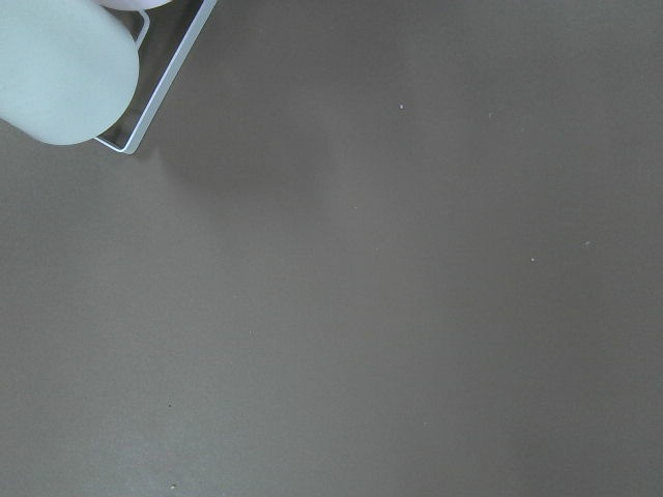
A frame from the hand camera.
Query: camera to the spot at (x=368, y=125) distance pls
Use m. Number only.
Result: 0.323
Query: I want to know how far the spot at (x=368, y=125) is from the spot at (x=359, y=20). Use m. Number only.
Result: 0.068
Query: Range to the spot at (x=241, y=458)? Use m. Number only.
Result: 0.348
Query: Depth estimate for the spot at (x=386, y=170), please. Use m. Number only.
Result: 0.326
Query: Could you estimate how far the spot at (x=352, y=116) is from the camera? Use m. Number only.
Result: 0.322
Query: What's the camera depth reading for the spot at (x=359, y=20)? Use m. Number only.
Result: 0.315
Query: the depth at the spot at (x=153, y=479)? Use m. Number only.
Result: 0.350
